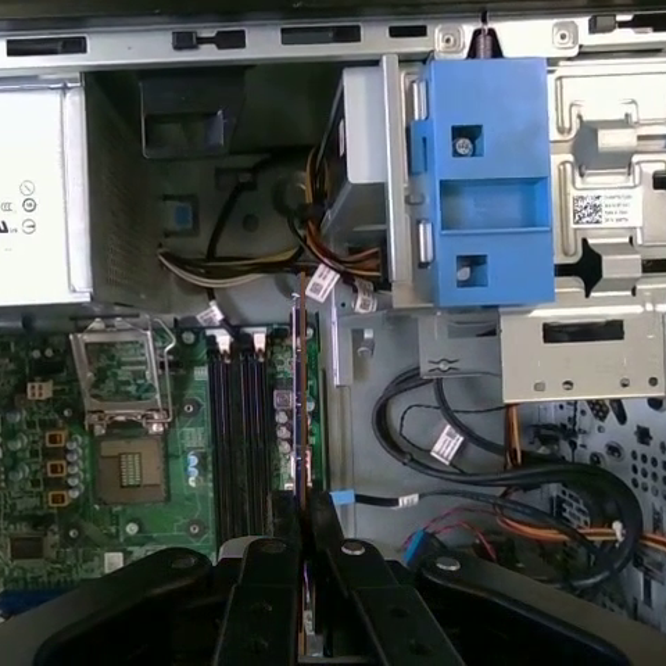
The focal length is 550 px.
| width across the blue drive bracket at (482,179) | 1.8in |
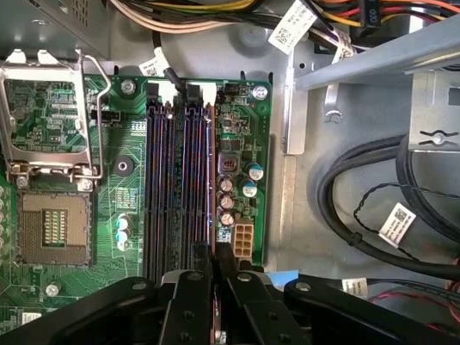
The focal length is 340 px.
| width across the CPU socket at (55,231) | 1.6in |
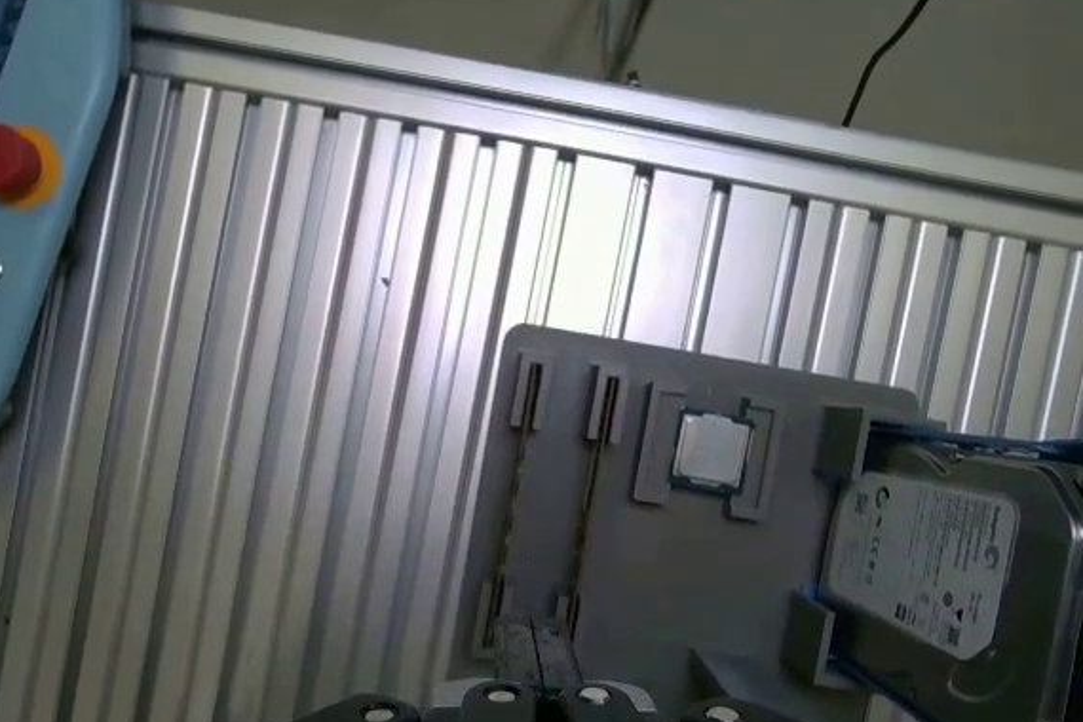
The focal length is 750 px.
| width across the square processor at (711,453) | 1.3in |
